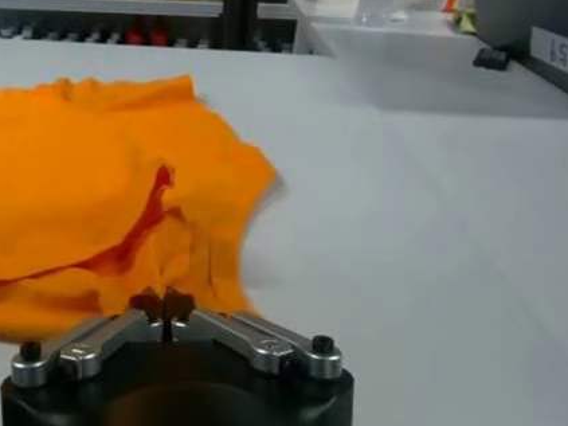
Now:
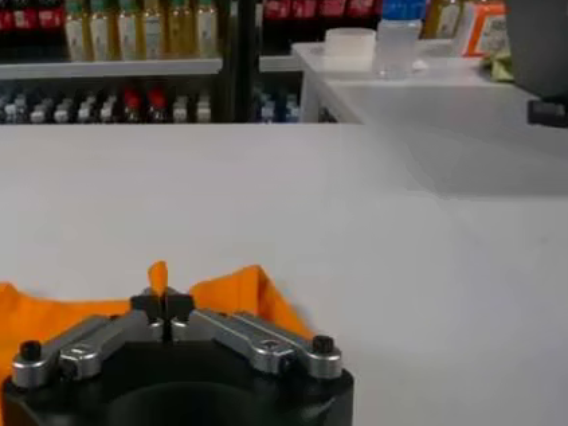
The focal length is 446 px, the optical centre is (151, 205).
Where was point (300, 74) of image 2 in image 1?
[294, 22]
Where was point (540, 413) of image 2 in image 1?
[403, 226]
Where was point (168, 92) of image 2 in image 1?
[170, 33]
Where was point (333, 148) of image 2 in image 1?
[306, 73]
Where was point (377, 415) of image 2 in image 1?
[298, 223]
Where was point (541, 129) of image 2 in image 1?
[484, 71]
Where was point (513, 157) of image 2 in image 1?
[451, 89]
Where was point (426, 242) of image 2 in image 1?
[361, 137]
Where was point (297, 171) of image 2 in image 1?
[273, 87]
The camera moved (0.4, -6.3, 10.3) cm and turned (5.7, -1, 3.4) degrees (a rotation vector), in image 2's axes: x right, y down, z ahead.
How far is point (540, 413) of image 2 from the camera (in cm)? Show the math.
Same point in image 1: (403, 226)
Lens distortion: small
Without the rotation = (403, 226) rotated by (-5.7, 1, -3.4) degrees = (418, 256)
Disparity in y = 256 - 413 = -157 px
Pixels from centre = 256 - 205 = 51 px
Depth = (focal length * move down - pixels from centre * move ahead) / disparity = (446 * (-6.3) - 51 * 10.3) / (-157) = (-2809.8 - 525.3) / (-157) = -3335.1 / (-157) = 21.2 cm
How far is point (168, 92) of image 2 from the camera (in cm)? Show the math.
Same point in image 1: (170, 33)
Lens distortion: small
Without the rotation = (170, 33) rotated by (-5.7, 1, -3.4) degrees = (168, 81)
Disparity in y = 81 - 92 = -11 px
Pixels from centre = 81 - 205 = -124 px
Depth = (focal length * move down - pixels from centre * move ahead) / disparity = (446 * (-6.3) - (-124) * 10.3) / (-11) = (-2809.8 - (-1277.2)) / (-11) = -1532.6 / (-11) = 139.3 cm
